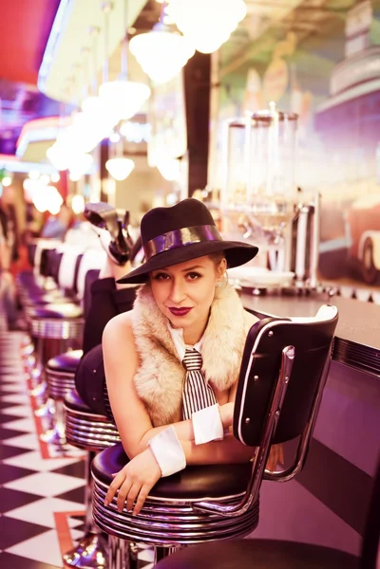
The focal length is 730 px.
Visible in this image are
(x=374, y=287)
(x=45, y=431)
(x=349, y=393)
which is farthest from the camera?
(x=45, y=431)

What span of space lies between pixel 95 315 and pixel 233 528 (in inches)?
44.7

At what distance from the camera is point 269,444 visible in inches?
63.1

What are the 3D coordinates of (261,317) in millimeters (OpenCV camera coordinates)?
(241, 110, 2441)

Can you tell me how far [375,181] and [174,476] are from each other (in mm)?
2889

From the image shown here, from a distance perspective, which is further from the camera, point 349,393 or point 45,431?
point 45,431

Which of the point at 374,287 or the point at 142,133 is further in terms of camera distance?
the point at 142,133

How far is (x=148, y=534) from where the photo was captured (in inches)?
66.9

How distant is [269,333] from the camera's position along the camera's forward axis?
1.49 metres

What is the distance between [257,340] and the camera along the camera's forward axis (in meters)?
1.49

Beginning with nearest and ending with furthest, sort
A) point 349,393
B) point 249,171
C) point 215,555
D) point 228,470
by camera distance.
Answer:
point 215,555, point 228,470, point 349,393, point 249,171

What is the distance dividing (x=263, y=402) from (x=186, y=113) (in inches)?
238

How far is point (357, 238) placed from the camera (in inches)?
176

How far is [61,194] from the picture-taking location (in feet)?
72.3

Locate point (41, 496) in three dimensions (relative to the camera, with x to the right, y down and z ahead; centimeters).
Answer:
(-81, 116, 398)

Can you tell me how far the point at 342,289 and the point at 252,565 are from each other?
3.50 metres

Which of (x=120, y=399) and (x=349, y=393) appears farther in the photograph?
(x=349, y=393)

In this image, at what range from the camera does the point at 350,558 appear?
4.73ft

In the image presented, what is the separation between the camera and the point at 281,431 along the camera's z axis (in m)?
1.64

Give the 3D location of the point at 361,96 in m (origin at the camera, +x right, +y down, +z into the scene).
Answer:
(1.04, -1.14, 4.40)

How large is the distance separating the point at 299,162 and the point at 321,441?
3089 mm

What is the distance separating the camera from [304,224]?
11.0 ft

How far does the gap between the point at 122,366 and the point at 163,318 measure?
17cm
